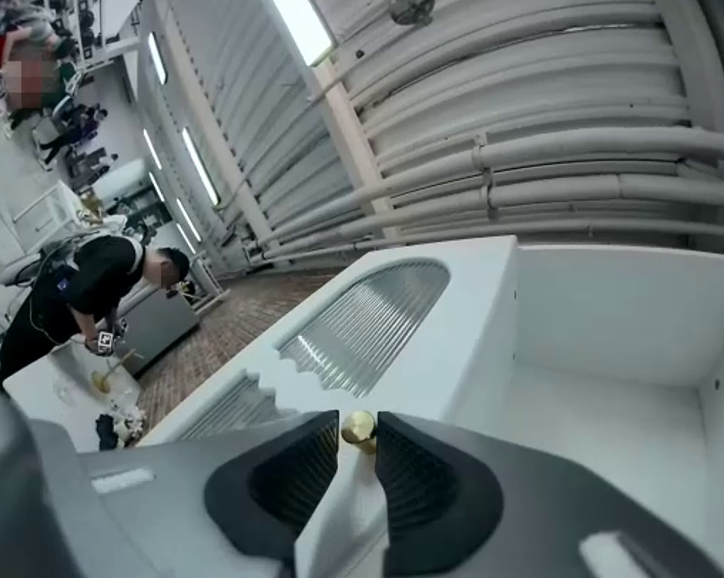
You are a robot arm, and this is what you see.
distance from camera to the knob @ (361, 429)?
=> Roughly 10.5 cm from the viewpoint.
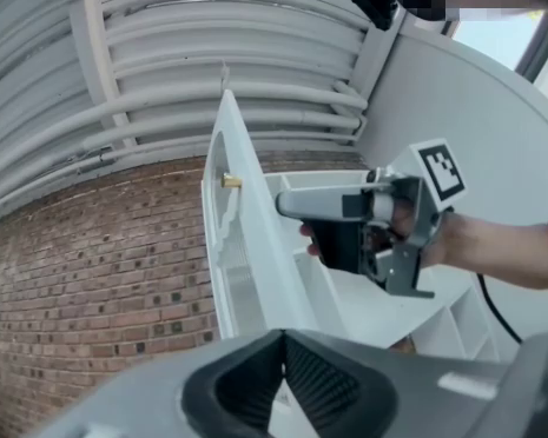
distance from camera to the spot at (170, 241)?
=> Roughly 75.2 cm from the viewpoint.
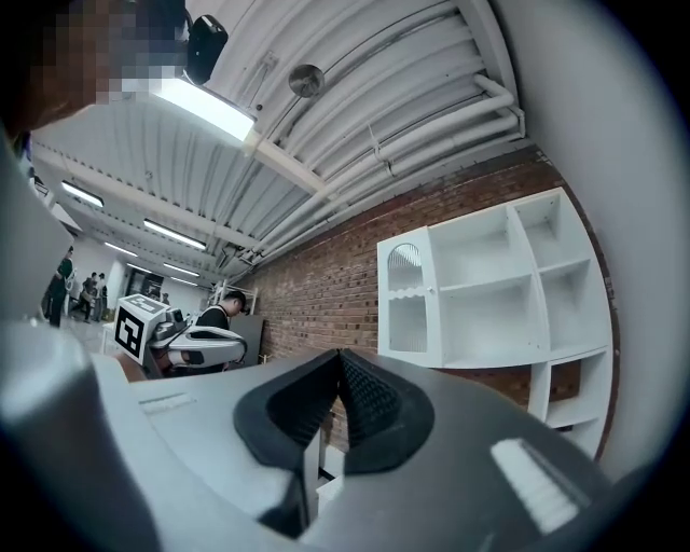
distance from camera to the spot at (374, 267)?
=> Roughly 128.4 cm from the viewpoint.
